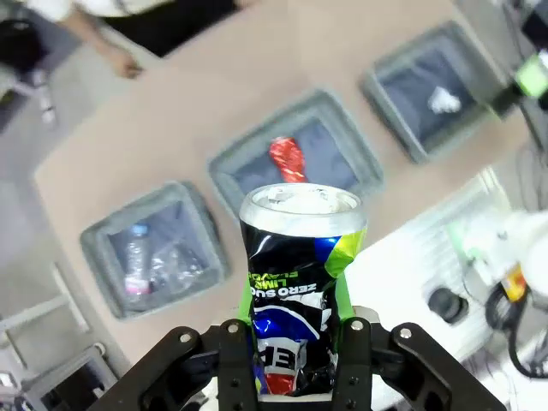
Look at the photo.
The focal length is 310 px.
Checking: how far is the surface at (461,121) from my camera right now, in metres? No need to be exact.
About 0.61 m.

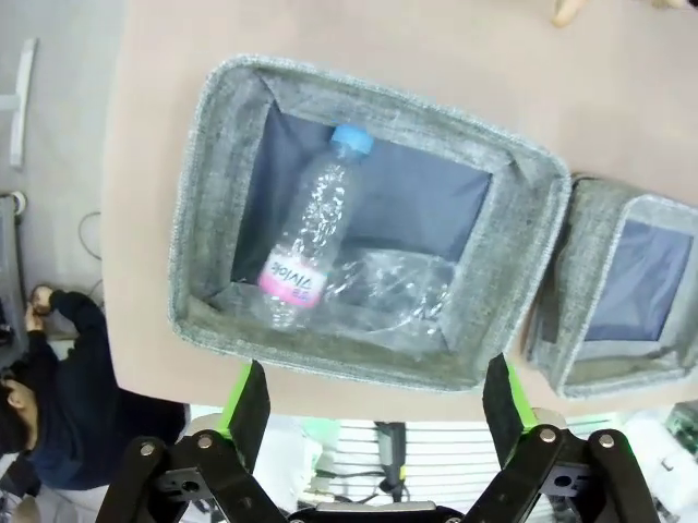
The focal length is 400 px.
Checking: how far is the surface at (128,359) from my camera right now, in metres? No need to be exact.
About 0.39 m.

